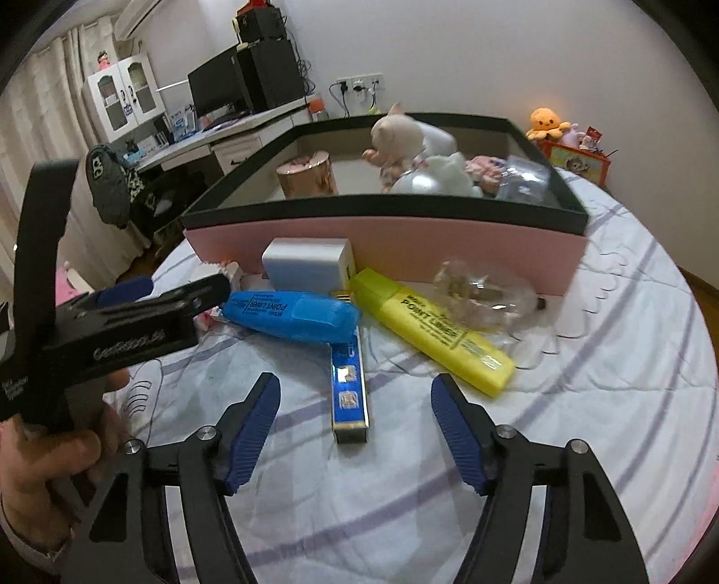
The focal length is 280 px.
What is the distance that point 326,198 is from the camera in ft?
0.460

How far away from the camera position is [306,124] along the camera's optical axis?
1.005 ft

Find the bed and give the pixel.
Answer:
[584, 404]

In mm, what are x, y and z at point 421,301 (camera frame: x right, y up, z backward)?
(35, 4, -143)

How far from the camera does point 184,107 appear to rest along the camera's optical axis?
1.389 metres

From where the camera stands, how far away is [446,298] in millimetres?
131

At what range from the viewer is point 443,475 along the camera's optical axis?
0.094 metres

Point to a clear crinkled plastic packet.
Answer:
(485, 292)

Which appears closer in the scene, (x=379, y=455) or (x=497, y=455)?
(x=497, y=455)

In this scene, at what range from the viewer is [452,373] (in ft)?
0.409

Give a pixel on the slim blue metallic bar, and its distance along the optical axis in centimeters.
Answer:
(349, 395), 11.0 centimeters

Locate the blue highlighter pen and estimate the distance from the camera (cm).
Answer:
(292, 315), 13.1 cm

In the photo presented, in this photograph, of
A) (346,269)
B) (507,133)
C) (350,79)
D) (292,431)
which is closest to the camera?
(292,431)

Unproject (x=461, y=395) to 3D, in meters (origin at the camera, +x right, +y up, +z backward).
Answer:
(0.039, -0.031, -0.091)

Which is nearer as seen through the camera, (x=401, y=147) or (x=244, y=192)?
(x=401, y=147)

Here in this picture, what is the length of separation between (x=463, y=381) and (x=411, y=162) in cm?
15.2

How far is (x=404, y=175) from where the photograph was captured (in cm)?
16.7

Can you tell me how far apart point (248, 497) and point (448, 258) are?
158mm

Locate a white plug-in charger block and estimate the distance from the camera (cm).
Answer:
(308, 265), 14.8 cm

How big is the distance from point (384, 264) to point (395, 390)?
0.242 feet

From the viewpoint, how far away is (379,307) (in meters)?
0.147

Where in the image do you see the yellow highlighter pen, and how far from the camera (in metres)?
(431,333), 0.130 metres

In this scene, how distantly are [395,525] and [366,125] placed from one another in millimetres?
375
